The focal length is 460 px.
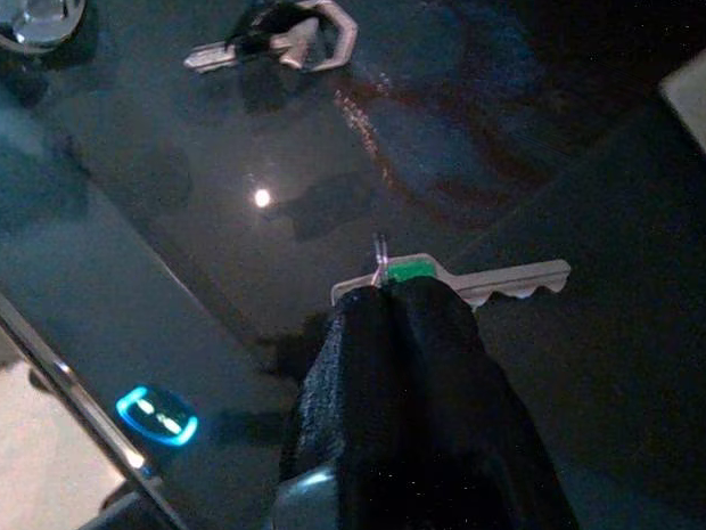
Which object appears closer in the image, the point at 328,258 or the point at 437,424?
the point at 437,424

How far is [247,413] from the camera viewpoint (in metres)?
0.104

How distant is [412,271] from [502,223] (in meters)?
0.026

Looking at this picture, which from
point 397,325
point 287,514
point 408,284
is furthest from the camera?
point 408,284

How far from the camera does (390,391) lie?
2.48 inches

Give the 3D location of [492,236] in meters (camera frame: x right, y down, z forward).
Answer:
(0.035, -0.007, 0.114)

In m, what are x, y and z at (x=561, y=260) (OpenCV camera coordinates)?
(0.051, -0.001, 0.111)

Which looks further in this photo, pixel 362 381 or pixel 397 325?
pixel 397 325

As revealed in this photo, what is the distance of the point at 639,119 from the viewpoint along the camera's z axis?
4.64 inches

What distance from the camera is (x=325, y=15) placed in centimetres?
12.0

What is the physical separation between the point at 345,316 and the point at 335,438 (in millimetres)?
32

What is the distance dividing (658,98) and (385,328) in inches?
3.92

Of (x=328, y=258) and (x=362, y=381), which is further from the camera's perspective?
(x=328, y=258)

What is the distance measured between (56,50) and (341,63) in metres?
0.073

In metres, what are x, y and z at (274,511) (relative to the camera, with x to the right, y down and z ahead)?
(-0.010, 0.032, 0.061)

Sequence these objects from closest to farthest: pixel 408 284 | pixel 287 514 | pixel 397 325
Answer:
pixel 287 514 < pixel 397 325 < pixel 408 284

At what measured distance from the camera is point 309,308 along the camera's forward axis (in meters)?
0.107

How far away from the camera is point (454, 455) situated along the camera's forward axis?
5.7 cm

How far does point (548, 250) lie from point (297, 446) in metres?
0.081

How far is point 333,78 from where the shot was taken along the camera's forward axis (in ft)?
0.387

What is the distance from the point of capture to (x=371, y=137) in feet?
0.382

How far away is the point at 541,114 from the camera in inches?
4.68
